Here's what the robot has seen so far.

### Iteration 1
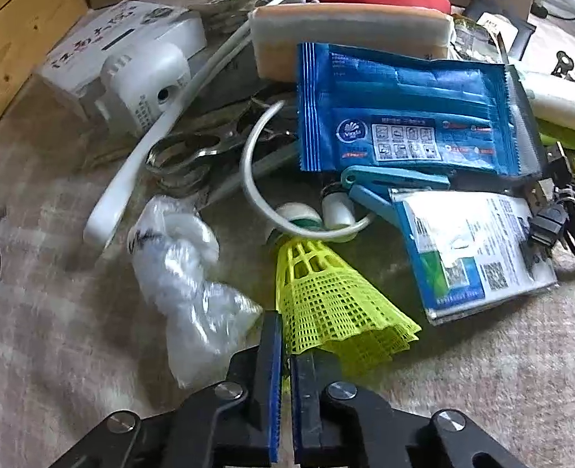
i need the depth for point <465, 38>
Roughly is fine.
Depth: 20 centimeters.
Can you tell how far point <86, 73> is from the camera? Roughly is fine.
20 centimeters or so.

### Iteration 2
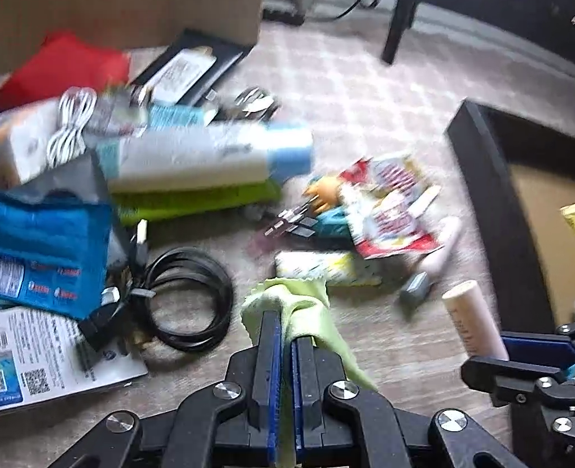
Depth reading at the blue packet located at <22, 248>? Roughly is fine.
Estimated at 16 centimeters.
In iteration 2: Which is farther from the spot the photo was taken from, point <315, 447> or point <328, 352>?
My answer is point <328, 352>.
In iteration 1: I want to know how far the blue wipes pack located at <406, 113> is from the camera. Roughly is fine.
I'd estimate 15 centimeters.

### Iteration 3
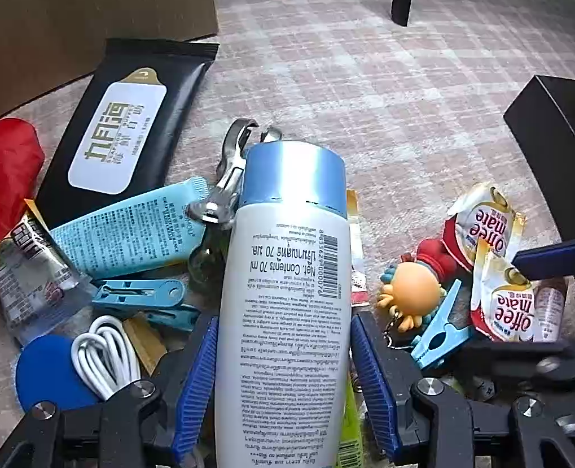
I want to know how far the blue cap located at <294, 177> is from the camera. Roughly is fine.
11 centimeters.

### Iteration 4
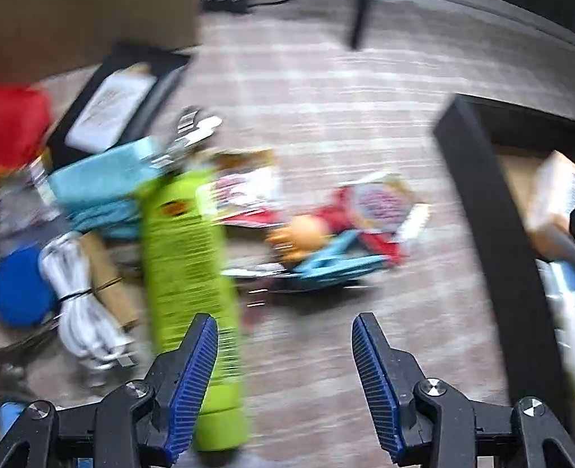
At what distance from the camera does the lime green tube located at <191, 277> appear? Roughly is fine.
The lime green tube located at <191, 277> sits about 17 centimeters away.
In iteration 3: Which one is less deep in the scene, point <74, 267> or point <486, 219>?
point <74, 267>
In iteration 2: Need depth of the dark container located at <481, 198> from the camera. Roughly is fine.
About 24 centimeters from the camera.
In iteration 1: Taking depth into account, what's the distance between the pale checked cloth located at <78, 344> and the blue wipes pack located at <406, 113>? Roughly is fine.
I'd say 20 centimeters.
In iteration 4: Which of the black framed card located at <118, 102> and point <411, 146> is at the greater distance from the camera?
Point <411, 146> is the farther one.
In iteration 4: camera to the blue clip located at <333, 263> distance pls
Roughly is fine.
19 centimeters or so.
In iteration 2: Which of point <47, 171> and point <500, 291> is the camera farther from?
I'd go with point <500, 291>.
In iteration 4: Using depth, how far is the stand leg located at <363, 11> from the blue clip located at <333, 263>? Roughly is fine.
24 centimeters
